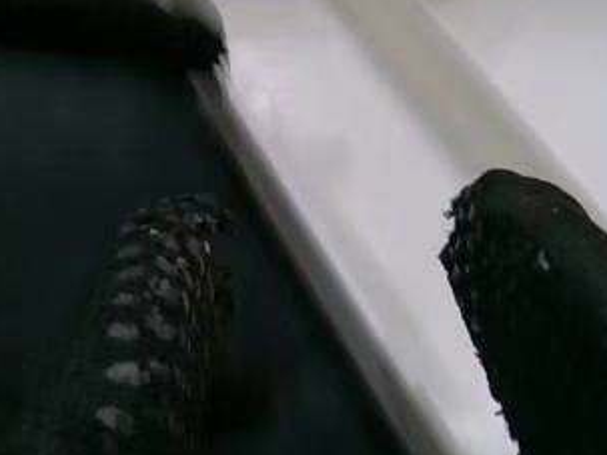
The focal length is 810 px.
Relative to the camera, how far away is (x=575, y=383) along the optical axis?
7.2cm

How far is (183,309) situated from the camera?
77 millimetres

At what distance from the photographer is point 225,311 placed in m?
0.09

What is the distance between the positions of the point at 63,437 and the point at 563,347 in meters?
0.04

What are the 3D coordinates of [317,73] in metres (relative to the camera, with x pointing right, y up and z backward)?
(0.003, 0.039, -0.203)

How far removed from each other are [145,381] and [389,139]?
0.13 metres

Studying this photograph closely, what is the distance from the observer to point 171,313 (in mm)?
74

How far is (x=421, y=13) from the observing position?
197 mm

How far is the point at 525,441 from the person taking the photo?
81mm

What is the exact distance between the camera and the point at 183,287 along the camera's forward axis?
0.08m

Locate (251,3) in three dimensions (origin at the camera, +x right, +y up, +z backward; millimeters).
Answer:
(-15, 62, -218)

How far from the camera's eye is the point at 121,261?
7.8 cm

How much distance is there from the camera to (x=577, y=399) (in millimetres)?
71

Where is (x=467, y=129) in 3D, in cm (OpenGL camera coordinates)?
(3.8, 2.3, -19.0)
